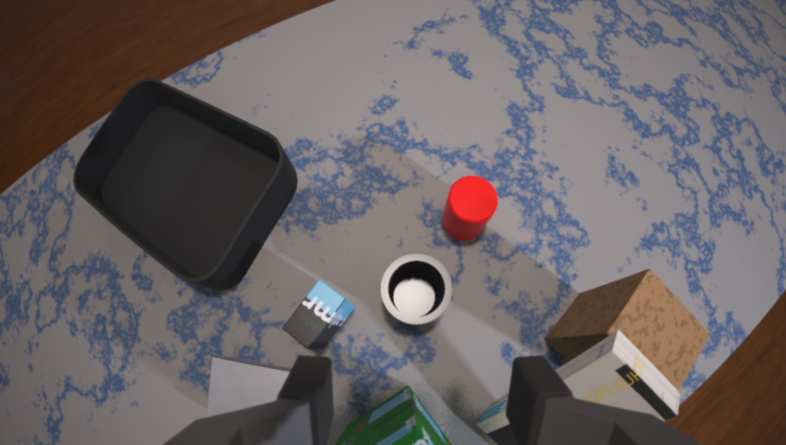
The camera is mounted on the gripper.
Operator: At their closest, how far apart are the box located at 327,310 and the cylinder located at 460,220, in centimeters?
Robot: 9.4
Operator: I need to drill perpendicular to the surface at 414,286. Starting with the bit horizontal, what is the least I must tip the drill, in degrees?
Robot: 90
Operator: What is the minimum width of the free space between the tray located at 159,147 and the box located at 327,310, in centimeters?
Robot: 6.6
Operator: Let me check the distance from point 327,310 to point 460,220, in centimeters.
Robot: 10.9
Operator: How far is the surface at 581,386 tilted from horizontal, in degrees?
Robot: 56
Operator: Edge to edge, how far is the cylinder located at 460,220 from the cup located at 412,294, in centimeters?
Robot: 3.5
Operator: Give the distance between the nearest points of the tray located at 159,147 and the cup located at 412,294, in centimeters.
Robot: 10.6
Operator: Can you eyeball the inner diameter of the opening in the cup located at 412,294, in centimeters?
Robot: 3.7
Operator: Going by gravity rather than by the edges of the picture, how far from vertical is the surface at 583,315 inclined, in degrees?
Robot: 0
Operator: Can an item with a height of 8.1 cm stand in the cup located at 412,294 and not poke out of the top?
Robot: no
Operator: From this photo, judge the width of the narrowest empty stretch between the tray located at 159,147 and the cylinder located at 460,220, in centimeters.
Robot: 12.5
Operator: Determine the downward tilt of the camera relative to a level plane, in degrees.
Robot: 73
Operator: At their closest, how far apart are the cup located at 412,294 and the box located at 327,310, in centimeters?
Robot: 2.3
